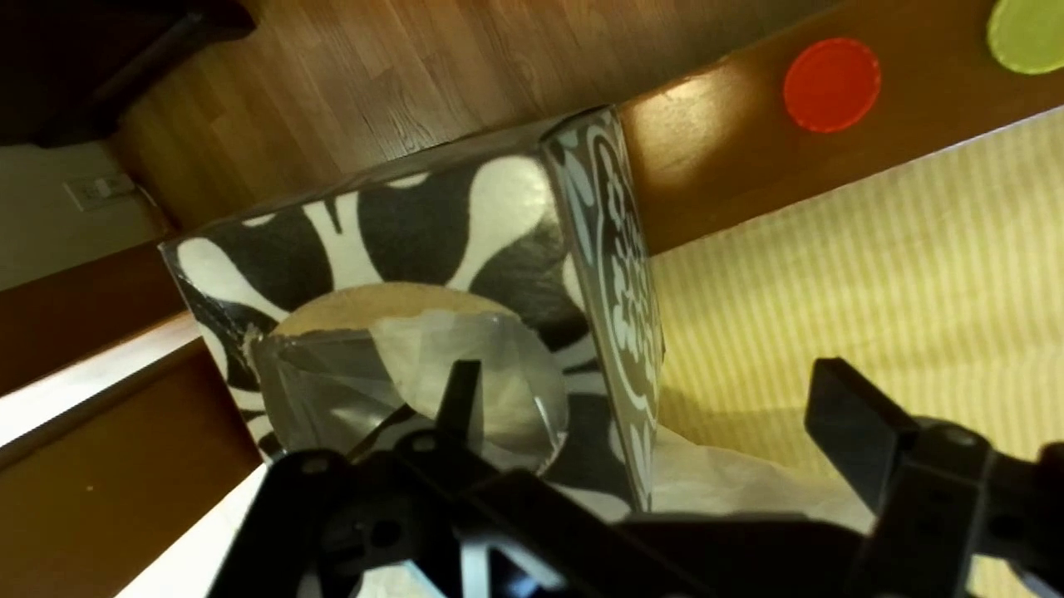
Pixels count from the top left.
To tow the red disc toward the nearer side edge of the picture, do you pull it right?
Yes

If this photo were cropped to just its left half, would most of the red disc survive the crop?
No

